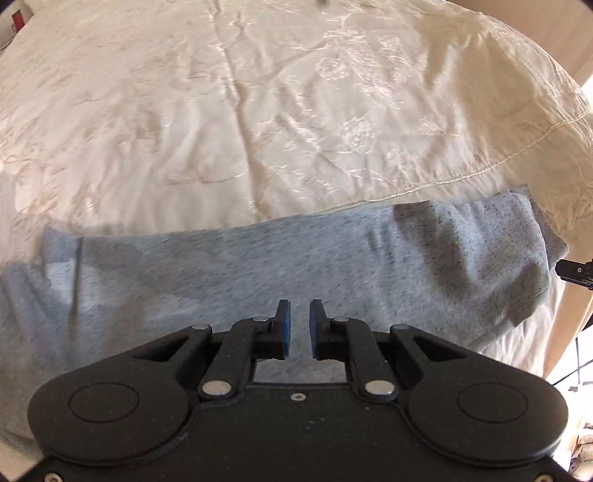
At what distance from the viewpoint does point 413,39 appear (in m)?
0.41

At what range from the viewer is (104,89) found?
0.29 meters

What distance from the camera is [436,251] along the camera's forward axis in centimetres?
26.7

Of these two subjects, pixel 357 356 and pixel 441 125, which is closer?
pixel 357 356

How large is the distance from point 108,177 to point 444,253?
37.8cm

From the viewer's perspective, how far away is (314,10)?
16.52 inches

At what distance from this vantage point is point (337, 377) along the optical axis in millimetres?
204

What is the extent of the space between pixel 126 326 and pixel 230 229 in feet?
0.43

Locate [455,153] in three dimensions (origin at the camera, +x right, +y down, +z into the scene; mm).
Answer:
(219, -126, 329)

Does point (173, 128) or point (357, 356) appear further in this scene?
point (173, 128)

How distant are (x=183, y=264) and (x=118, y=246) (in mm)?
69

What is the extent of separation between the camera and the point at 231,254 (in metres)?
0.23

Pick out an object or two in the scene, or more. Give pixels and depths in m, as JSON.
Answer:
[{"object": "cream embroidered bedspread", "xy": [222, 111], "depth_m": 0.294}]

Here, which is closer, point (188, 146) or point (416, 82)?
point (188, 146)

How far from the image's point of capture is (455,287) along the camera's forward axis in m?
0.26

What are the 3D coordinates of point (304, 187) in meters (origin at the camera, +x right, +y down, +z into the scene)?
(0.004, -0.057, 0.276)

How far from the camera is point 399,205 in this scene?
0.940 feet

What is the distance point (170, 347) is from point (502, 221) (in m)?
0.38
